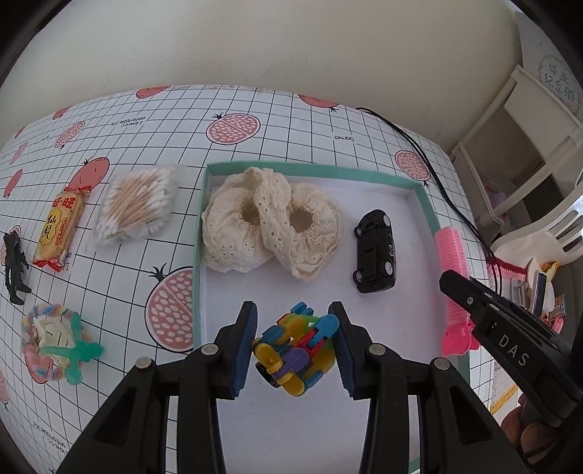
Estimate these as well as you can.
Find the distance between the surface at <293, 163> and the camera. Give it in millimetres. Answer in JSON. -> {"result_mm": 188}
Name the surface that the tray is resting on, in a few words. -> A patterned tablecloth
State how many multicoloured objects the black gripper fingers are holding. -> The gripper fingers are holding one multicoloured object.
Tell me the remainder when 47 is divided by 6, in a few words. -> The remainder is 5
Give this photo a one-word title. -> Grasping
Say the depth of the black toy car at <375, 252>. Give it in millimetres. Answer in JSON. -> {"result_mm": 170}
